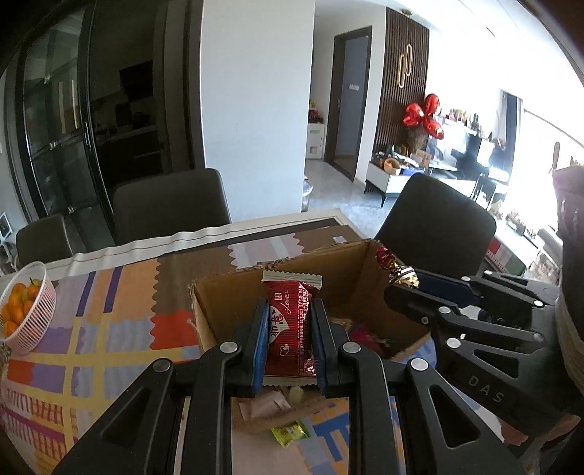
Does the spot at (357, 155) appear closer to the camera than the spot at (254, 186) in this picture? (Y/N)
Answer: N
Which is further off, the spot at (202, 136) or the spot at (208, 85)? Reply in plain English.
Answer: For the spot at (202, 136) versus the spot at (208, 85), the deeper object is the spot at (202, 136).
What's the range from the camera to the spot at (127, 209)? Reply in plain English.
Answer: The camera is separated from the spot at (127, 209) by 538mm.
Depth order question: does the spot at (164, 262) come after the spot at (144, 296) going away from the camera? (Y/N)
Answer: Y
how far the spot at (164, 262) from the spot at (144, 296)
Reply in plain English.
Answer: A straight line from the spot at (164, 262) to the spot at (144, 296) would be 100mm long.
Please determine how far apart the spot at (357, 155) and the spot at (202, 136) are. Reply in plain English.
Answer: The real-world distance between the spot at (357, 155) and the spot at (202, 136) is approximately 2052mm.
